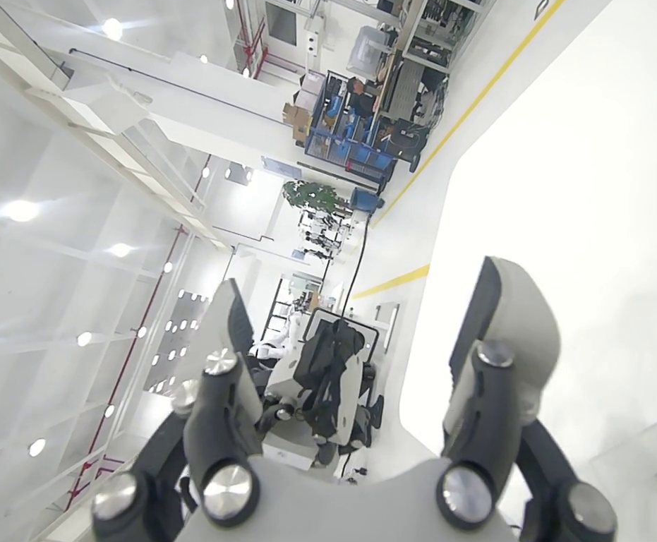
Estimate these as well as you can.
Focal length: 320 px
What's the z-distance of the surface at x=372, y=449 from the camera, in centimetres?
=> 261.9
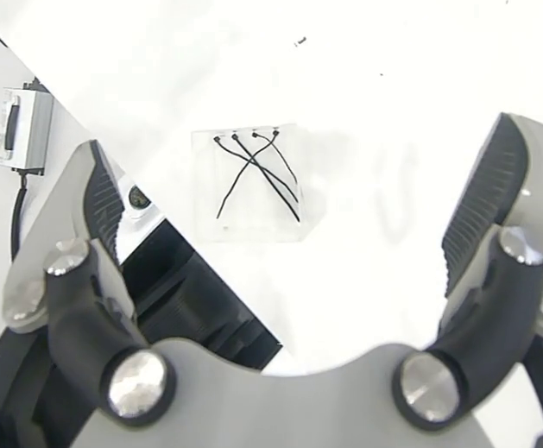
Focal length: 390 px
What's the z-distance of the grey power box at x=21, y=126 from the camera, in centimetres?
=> 118.7
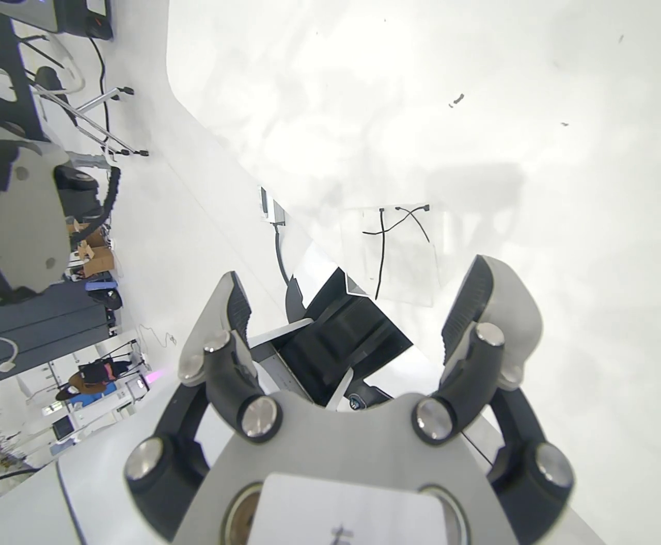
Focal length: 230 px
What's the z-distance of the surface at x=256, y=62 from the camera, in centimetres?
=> 29.6
